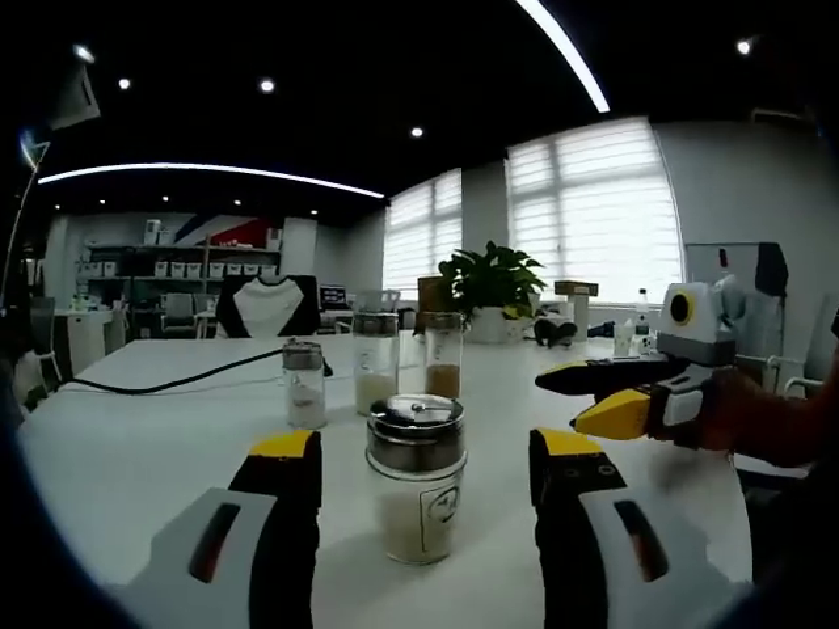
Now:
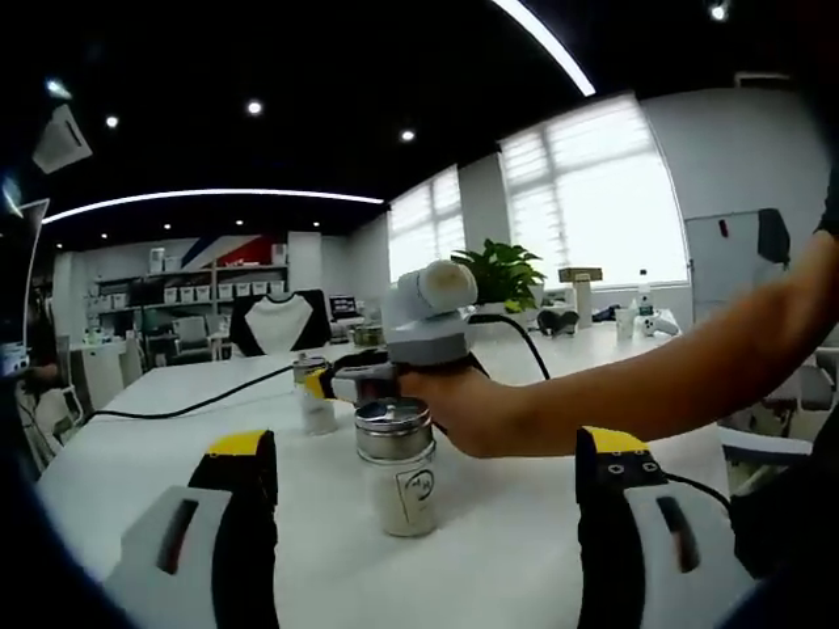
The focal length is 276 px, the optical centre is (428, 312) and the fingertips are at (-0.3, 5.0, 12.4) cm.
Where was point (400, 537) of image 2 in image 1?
[410, 564]
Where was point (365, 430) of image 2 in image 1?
[380, 434]
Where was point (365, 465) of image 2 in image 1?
[375, 476]
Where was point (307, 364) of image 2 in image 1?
[300, 349]
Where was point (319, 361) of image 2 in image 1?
[312, 347]
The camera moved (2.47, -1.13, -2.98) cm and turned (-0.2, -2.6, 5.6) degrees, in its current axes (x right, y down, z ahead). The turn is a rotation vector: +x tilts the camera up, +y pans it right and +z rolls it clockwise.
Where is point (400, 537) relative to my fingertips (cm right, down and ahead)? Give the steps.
Same point in image 1: (410, 564)
Lens distortion: too large to triangulate
Depth by eye ~ 13.2 cm
Right of the camera ~ -1.8 cm
Down from the camera ~ 14.4 cm
From the fingertips = (right, down, depth) - fingertips = (-1.8, 14.4, 13.2) - (-0.3, 5.0, 12.4) = (-1.5, 9.4, 0.8) cm
Would closing now pinch that exact spot? no
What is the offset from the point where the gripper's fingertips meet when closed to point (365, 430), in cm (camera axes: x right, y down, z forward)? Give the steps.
Same point in image 1: (380, 434)
Lens distortion: too large to triangulate
Depth by eye ~ 13.2 cm
Right of the camera ~ -3.3 cm
Down from the camera ~ 6.1 cm
From the fingertips = (right, down, depth) - fingertips = (-3.3, 6.1, 13.2) - (-0.3, 5.0, 12.4) = (-3.0, 1.1, 0.8) cm
Would closing now pinch that exact spot? maybe
